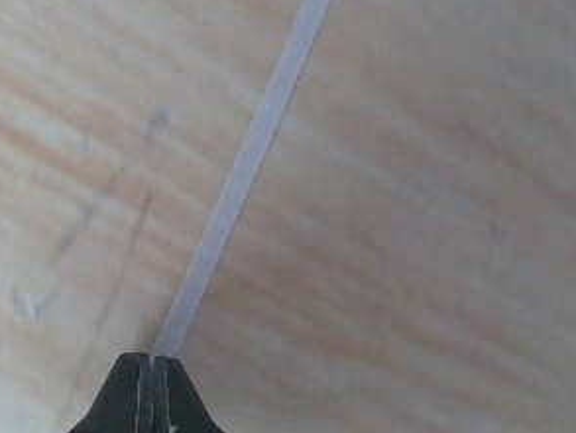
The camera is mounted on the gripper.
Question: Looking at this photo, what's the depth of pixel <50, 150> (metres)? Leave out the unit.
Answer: 0.142

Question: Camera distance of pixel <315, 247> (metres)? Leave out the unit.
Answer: 0.151

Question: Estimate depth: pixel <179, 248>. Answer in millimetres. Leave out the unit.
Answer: 147

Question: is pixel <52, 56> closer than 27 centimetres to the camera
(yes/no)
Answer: yes

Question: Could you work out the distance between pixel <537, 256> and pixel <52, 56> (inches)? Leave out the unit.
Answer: 3.9

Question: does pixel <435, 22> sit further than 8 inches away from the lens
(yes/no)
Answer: no

